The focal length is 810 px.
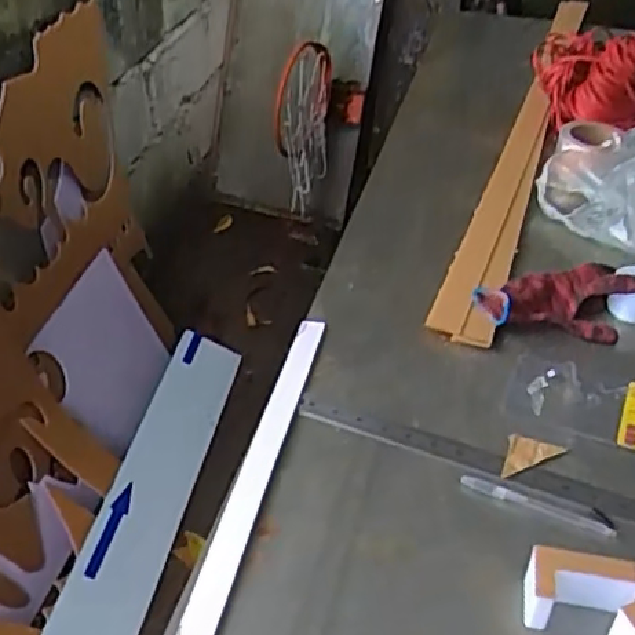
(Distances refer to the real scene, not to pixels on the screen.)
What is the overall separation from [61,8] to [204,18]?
89.1cm

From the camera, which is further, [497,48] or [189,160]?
[189,160]

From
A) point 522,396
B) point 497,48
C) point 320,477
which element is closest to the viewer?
point 320,477

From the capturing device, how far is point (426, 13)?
8.287ft

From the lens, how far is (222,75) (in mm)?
2483

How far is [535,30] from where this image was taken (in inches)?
67.75

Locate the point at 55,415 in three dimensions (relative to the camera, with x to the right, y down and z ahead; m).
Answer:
(-0.492, 0.184, 1.536)

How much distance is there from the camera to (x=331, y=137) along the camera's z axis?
2.474 meters

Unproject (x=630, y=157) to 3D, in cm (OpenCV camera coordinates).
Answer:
(42.9, -21.9, 110.9)

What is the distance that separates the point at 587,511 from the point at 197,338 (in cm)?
134.2

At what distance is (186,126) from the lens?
7.452 feet

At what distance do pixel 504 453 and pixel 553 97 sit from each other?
797 mm

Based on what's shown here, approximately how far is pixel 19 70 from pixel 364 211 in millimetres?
716

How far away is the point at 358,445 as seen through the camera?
768mm

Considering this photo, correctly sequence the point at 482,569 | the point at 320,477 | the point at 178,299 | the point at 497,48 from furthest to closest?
the point at 178,299 > the point at 497,48 > the point at 320,477 > the point at 482,569

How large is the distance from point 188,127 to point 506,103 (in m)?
0.978

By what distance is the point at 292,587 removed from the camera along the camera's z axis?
63.6cm

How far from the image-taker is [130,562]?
4.908 feet

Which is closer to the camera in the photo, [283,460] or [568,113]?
[283,460]

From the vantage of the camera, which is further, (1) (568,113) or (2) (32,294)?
(2) (32,294)

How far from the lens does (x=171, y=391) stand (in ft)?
5.880

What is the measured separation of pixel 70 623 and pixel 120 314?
0.655 meters

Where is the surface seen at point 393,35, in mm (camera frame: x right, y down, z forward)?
(236, -876, 2531)
